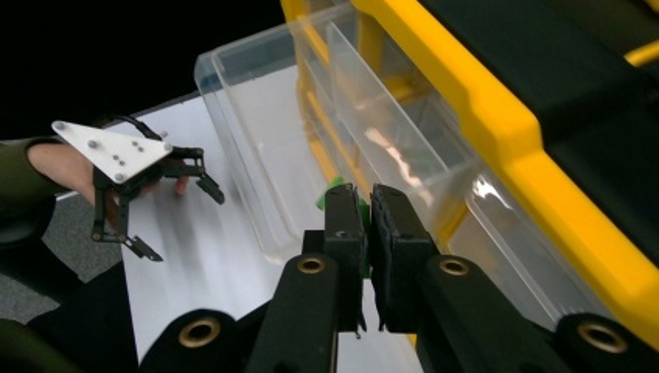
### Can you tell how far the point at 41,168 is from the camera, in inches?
14.3 in

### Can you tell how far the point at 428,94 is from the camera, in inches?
11.0 in

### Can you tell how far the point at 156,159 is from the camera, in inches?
13.2 in

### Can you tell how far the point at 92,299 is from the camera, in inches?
19.7 in

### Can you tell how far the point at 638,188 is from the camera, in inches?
4.4 in

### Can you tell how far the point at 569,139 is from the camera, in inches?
4.8 in

